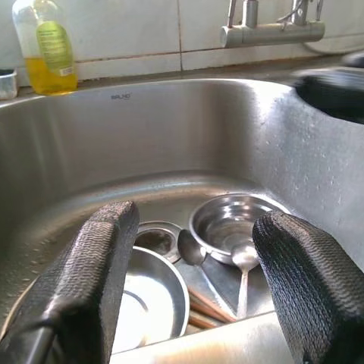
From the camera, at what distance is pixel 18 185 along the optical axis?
0.435 meters

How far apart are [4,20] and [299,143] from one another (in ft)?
1.535

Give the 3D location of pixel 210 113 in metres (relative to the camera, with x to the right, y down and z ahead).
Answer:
(0.046, -0.113, 0.509)

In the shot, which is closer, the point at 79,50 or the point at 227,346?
the point at 227,346

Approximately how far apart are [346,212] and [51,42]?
17.32 inches

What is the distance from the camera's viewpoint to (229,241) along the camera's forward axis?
0.441 meters

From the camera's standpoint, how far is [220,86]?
49.0 cm

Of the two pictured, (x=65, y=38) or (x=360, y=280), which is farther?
(x=65, y=38)

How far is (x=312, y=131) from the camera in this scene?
0.388 meters

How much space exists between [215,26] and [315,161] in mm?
308

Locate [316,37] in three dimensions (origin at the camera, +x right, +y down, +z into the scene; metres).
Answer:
(0.209, -0.224, 0.478)

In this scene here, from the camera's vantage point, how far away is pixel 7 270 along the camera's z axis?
1.272 feet

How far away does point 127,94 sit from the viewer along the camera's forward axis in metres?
0.492

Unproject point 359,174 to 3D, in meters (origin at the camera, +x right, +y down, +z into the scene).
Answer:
(0.186, -0.008, 0.325)

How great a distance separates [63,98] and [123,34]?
0.150m

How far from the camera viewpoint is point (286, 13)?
1.811 feet

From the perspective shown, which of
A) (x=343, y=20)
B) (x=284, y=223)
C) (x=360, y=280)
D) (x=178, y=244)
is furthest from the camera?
(x=343, y=20)

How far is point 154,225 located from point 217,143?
174 mm

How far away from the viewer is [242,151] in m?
0.508

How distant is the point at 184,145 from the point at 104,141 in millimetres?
136

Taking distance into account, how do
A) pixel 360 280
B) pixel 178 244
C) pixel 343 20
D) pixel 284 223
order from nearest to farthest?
pixel 360 280 < pixel 284 223 < pixel 178 244 < pixel 343 20

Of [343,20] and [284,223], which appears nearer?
[284,223]

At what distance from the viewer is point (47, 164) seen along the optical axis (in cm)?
47.0
